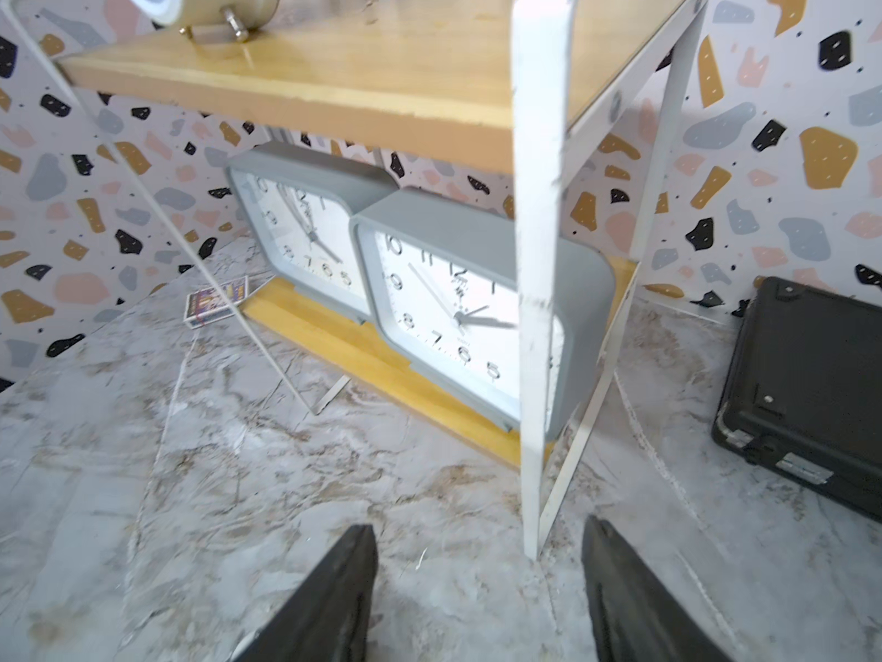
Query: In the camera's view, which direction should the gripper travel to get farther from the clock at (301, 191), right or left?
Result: right
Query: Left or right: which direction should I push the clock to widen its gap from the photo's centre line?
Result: left
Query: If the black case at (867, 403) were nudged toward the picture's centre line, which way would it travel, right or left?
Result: left
